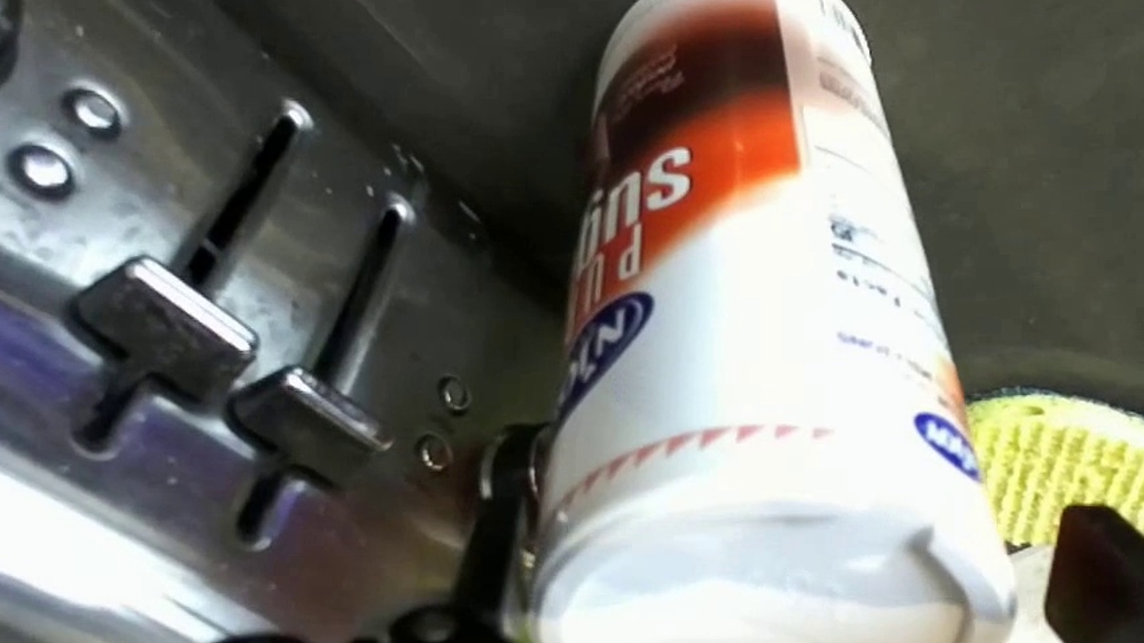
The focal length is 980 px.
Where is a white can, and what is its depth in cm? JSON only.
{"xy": [774, 582], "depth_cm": 14.9}
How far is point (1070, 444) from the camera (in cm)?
35.7
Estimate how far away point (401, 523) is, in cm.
22.3
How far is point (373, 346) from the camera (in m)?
0.232
